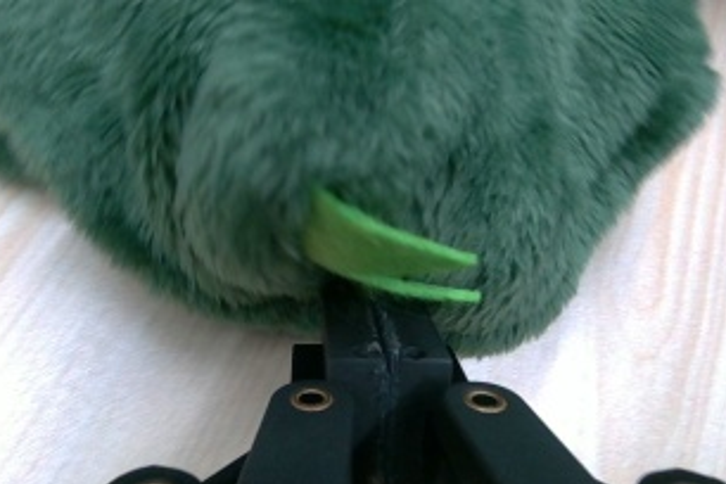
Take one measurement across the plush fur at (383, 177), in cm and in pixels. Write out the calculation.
Real size ≈ 14.4 cm
Opposite edges: (5, 177), (646, 177)
Apparent size = 646 - 5 = 641 px
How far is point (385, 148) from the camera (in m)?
0.087
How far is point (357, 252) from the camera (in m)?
0.080
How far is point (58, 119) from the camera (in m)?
0.089
